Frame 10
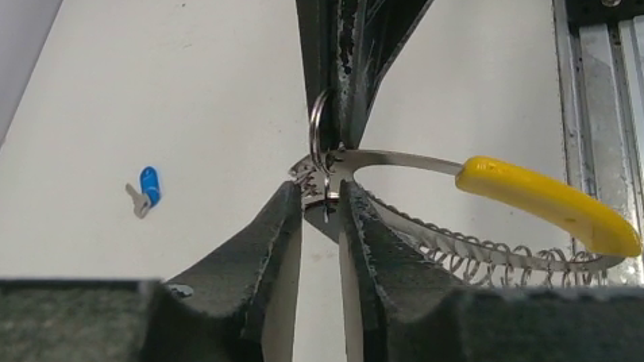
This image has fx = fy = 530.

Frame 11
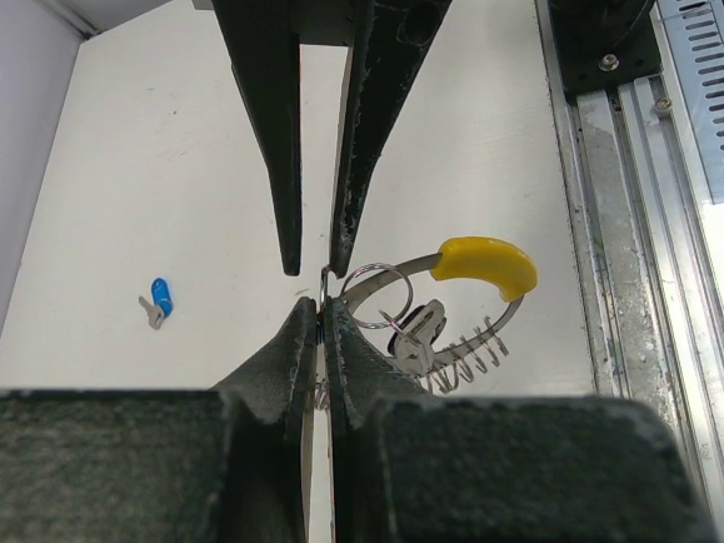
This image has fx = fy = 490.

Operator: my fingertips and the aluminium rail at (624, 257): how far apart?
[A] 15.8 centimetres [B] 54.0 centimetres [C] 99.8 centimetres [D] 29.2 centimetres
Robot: [D]
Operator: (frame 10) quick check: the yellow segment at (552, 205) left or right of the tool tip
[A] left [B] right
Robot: [B]
